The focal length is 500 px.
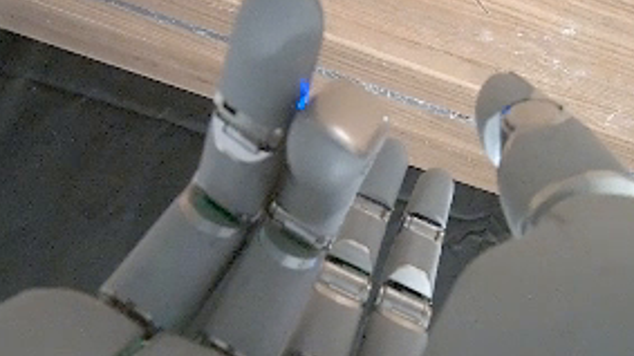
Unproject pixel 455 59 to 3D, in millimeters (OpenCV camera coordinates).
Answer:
(106, -81, 385)

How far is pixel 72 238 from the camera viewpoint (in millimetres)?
729

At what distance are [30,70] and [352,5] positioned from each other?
23.35 inches

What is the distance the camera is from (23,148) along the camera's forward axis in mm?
756

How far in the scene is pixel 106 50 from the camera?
2.218 ft

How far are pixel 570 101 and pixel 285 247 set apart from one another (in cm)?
35.3

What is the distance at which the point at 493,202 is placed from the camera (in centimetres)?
73.4

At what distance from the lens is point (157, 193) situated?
728 mm

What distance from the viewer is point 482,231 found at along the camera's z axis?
2.395ft

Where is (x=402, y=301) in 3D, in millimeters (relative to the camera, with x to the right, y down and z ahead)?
(24, 33, 137)

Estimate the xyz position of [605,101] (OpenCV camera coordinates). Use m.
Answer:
(0.216, -0.051, 0.369)

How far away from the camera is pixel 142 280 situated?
0.092 m

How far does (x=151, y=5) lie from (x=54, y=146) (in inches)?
14.20

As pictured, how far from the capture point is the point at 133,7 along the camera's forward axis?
1.673ft

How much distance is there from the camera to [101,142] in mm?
747
